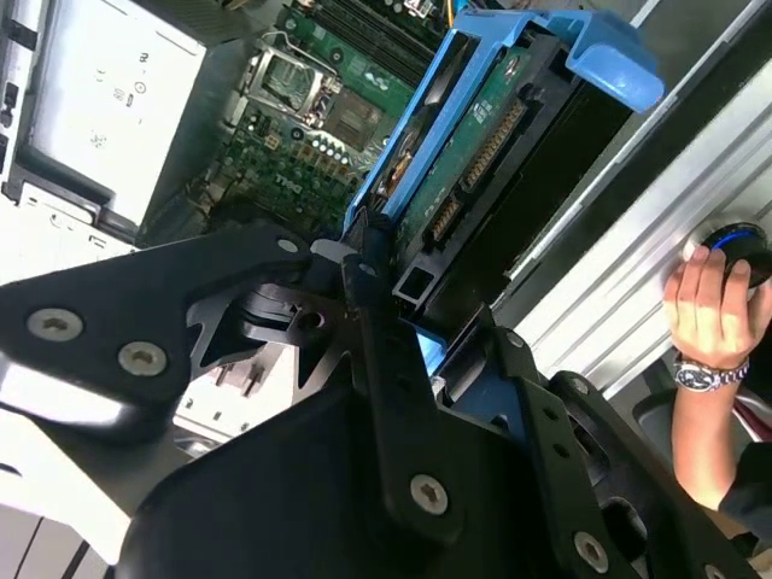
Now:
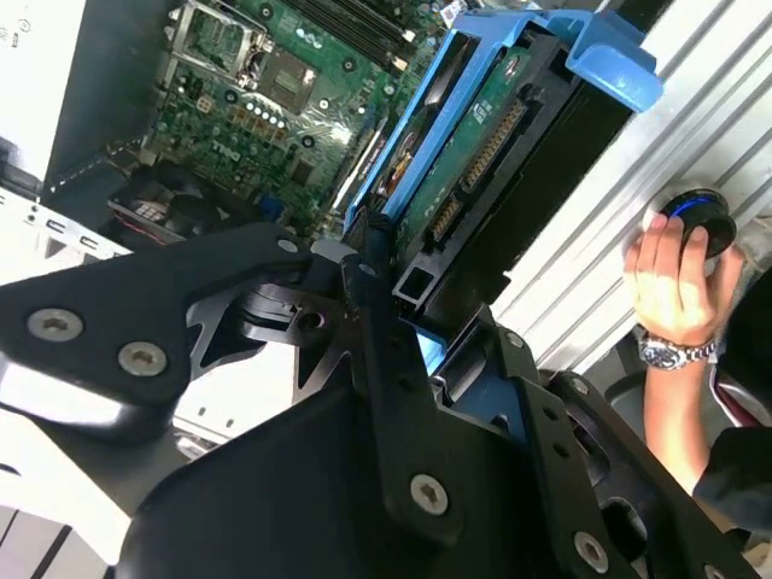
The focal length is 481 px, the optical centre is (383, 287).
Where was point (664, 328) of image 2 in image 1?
[700, 352]
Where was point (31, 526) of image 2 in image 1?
[51, 533]
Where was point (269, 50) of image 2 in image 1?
[337, 91]
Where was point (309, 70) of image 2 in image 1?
[374, 110]
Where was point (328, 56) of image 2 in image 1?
[393, 97]
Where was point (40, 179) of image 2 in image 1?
[136, 223]
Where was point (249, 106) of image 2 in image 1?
[314, 143]
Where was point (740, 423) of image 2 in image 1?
[761, 440]
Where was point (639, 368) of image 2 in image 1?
[666, 386]
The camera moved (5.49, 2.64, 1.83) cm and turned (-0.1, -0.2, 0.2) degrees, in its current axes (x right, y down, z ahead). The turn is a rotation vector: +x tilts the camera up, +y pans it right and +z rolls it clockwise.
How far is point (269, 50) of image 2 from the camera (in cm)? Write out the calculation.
Same point in image 1: (337, 91)
Lens distortion: small
Corrected for the turn = (337, 91) rotated by (0.1, 0.2, -0.2) degrees = (338, 90)
Parallax in x = 338 − 269 = 69 px
Pixels from centre = 338 − 383 = -45 px
Depth = (focal length × move right − pixels from centre × move ahead) / parallax = (481 × 5.49 − (-45) × 1.83) / 69 = (2640.69 − (-82.35)) / 69 = 2723.04 / 69 = 39.5 cm
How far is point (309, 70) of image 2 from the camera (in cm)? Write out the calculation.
Same point in image 1: (374, 110)
Lens distortion: small
Corrected for the turn = (374, 110) rotated by (0.1, 0.2, -0.2) degrees = (375, 109)
Parallax in x = 375 − 309 = 66 px
Pixels from centre = 375 − 383 = -8 px
Depth = (focal length × move right − pixels from centre × move ahead) / parallax = (481 × 5.49 − (-8) × 1.83) / 66 = (2640.69 − (-14.64)) / 66 = 2655.33 / 66 = 40.2 cm
